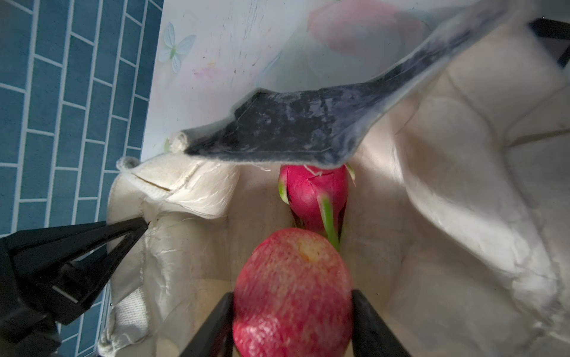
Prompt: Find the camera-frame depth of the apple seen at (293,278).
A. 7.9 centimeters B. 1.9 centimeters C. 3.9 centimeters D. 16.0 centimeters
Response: A

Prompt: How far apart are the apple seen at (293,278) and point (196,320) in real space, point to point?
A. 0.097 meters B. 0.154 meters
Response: B

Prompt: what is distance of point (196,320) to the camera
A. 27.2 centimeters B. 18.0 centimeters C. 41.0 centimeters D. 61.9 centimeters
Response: B

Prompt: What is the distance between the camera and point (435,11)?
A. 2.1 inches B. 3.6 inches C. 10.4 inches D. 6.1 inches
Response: C

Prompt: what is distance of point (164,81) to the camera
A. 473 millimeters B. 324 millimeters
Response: A

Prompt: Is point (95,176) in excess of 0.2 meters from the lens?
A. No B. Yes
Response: B

